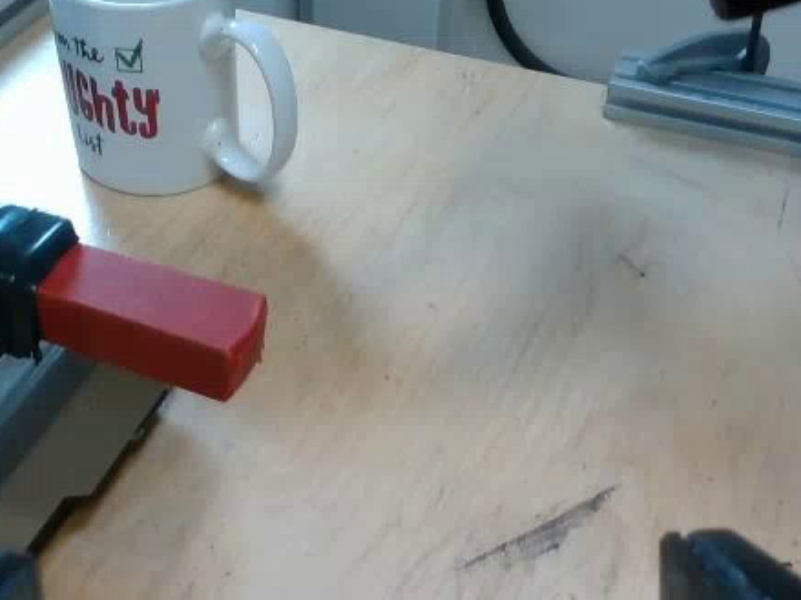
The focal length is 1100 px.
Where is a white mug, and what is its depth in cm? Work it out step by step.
Pixel: (148, 28)
Edge pixels: (63, 76), (274, 39)
Span in pixels = √((274 - 63)² + (76 - 39)²) = 214 px
True span ≈ 9.8 cm
Distance = focal length × true span / span in pixels = 1100 × 9.8 / 214 = 50.4 cm
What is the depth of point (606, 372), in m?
0.443
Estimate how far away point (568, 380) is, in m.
0.440
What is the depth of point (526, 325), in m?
0.463
